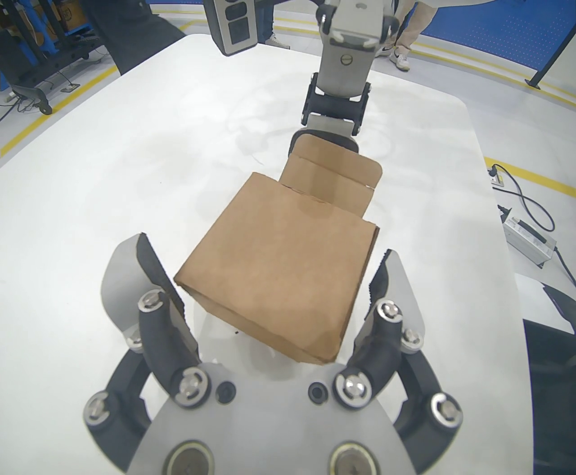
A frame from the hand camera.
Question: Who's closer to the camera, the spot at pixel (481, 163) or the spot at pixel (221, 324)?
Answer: the spot at pixel (221, 324)

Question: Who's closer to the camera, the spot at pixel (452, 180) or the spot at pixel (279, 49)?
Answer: the spot at pixel (452, 180)

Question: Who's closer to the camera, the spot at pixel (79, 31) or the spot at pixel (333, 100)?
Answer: the spot at pixel (333, 100)

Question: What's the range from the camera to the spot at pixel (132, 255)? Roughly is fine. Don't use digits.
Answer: nine centimetres

